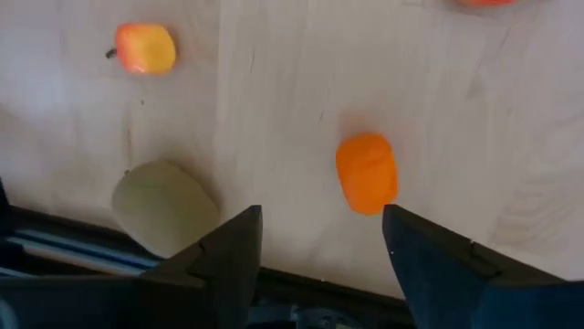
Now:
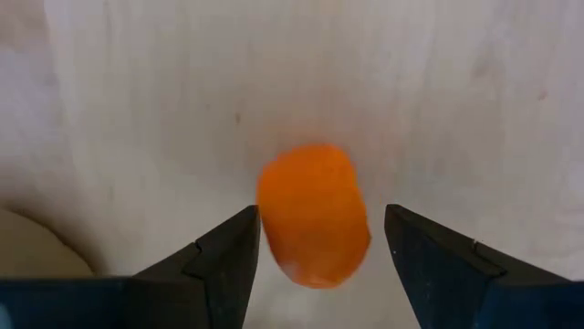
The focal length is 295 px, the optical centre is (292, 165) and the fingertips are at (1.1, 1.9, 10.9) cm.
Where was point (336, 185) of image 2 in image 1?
[380, 157]
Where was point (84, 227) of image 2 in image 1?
[215, 180]
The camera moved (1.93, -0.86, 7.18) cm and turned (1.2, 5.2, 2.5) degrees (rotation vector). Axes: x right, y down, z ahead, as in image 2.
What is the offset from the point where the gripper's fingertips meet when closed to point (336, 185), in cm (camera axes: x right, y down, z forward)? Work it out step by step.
Match in image 1: (380, 157)
Lens distortion: small
With the camera's turn undone = (380, 157) rotated by (-1.2, -5.2, -2.5) degrees = (351, 160)
Shift in y = 160 - 185 = -25 px
Pixels from centre = 160 - 165 = -5 px
Depth = (focal length · move down - pixels from centre · move ahead) / shift = (295 · (-0.86) - (-5) · 7.18) / (-25) = (-253.7 - (-35.9)) / (-25) = -217.8 / (-25) = 8.7 cm
Right of the camera = (x - centre x) · depth / focal length = (336 - 292) · 8.7 / 295 = 1.3 cm
Down from the camera = (y - centre y) · depth / focal length = (185 - 165) · 8.7 / 295 = 0.6 cm
Offset = (right, down, depth) - fingertips = (1.3, 0.6, 8.7) - (1.1, 1.9, 10.9) = (0.2, -1.3, -2.2) cm
Is that point where the fingertips would close? no
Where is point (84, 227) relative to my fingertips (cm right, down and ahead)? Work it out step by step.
Match in image 1: (215, 180)
Lens distortion: small
With the camera's turn undone = (215, 180) rotated by (-1.2, -5.2, -2.5) degrees = (186, 191)
Shift in x = 186 - 84 = 102 px
Pixels from centre = 186 - 292 = -106 px
Depth = (focal length · move right - pixels from centre · move ahead) / shift = (295 · 1.93 - (-106) · 7.18) / 102 = (569.35 - (-761.08)) / 102 = 1330.43 / 102 = 13.0 cm
Right of the camera = (x - centre x) · depth / focal length = (84 - 292) · 13.0 / 295 = -9.2 cm
Down from the camera = (y - centre y) · depth / focal length = (227 - 165) · 13.0 / 295 = 2.7 cm
Offset = (right, down, depth) - fingertips = (-9.2, 2.7, 13.0) - (1.1, 1.9, 10.9) = (-10.3, 0.8, 2.1) cm
Is that point where the fingertips would close? no
